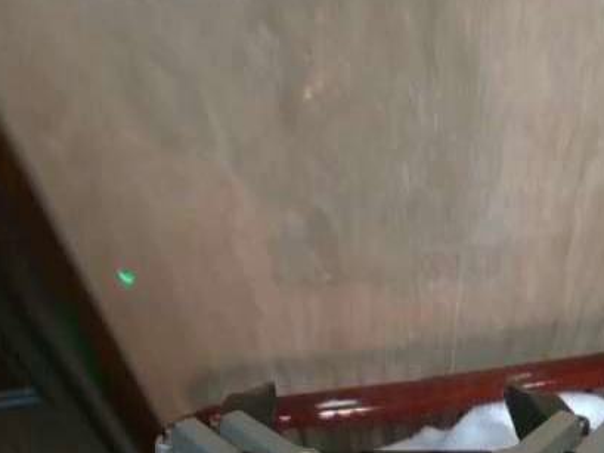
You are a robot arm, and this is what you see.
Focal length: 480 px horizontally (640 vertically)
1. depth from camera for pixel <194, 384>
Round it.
about 42 centimetres
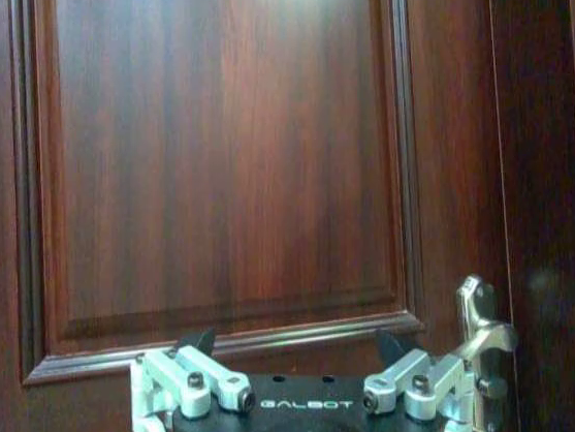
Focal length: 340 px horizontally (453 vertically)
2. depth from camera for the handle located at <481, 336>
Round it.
about 36 centimetres
